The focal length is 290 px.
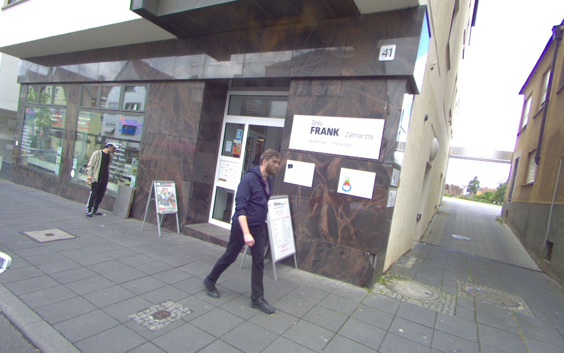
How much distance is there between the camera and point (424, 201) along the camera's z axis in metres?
8.89

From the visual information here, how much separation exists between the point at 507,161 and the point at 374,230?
53.8 ft

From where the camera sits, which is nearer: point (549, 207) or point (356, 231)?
point (356, 231)

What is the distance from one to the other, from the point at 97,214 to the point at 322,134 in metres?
5.65

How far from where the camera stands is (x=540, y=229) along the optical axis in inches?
338

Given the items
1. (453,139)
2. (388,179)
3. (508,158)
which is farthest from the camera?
(453,139)

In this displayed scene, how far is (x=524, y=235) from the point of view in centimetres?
1019

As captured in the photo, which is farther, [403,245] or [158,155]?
[158,155]

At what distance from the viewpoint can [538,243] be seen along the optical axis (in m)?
8.51

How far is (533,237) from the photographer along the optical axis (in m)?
9.13

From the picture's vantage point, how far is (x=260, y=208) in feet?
10.3

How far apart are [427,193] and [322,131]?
5907 mm

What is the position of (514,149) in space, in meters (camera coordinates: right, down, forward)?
(12.47, -1.81, 15.61)

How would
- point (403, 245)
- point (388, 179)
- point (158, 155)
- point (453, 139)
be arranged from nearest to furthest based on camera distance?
1. point (388, 179)
2. point (403, 245)
3. point (158, 155)
4. point (453, 139)

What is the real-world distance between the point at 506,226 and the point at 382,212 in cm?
1268

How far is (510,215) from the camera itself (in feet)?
43.9

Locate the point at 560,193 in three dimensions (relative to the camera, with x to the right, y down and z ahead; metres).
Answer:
(7.12, 0.23, 7.45)

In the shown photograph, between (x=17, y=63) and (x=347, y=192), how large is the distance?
15.9 metres

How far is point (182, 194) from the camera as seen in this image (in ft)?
19.7

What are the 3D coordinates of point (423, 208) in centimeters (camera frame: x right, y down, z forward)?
(429, 70, 889)

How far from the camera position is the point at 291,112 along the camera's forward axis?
4.69m

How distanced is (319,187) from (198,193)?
2813 mm

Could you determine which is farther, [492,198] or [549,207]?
[492,198]
